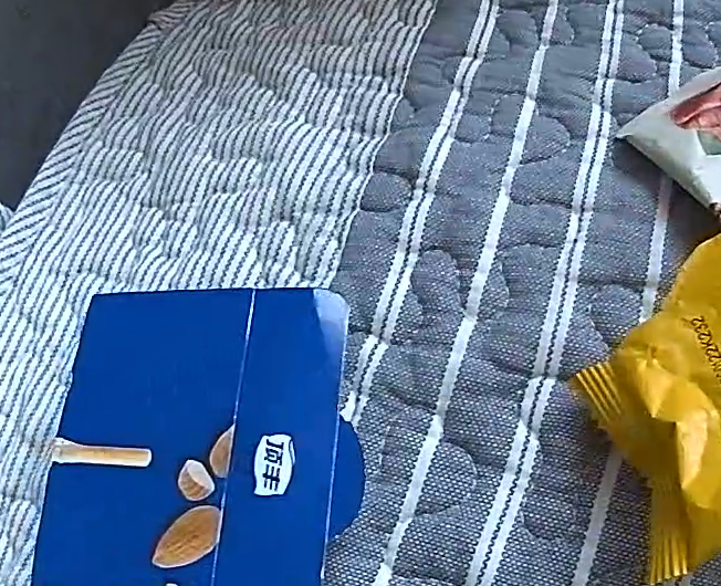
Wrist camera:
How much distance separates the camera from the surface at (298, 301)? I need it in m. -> I'd estimate 0.149 metres.
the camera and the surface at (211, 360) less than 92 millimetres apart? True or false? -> False
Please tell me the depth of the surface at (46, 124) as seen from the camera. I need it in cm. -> It's 21.7 centimetres away.
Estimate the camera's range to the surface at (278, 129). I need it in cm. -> It's 20.2 centimetres away.
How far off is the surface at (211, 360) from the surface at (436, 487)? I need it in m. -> ~0.056 metres
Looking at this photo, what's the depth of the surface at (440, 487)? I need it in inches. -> Maybe 5.6 inches.
